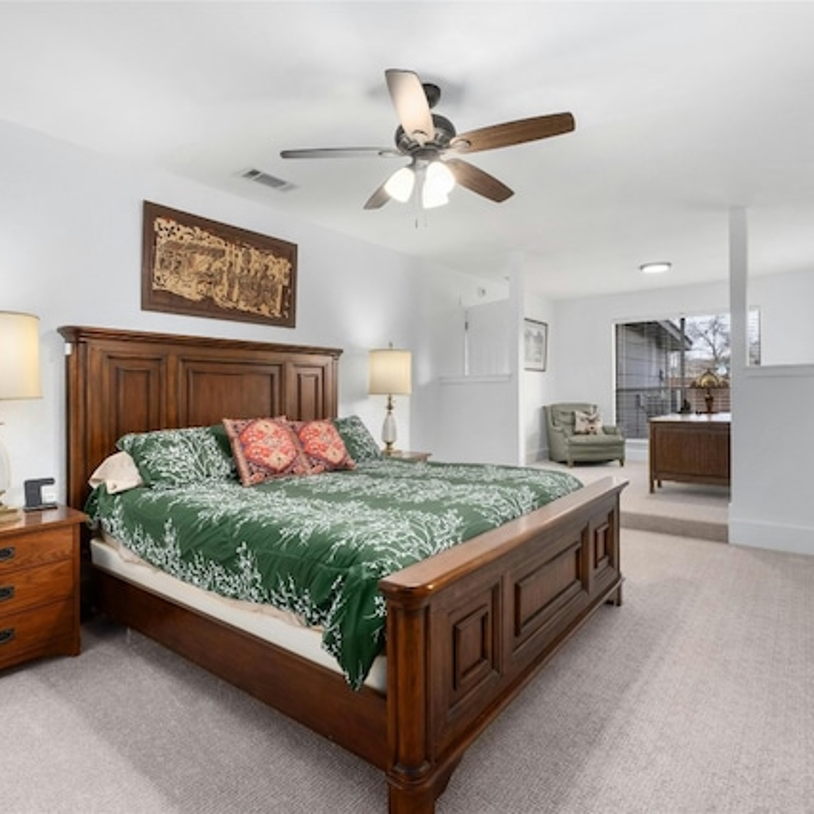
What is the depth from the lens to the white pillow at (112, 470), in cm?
280.3
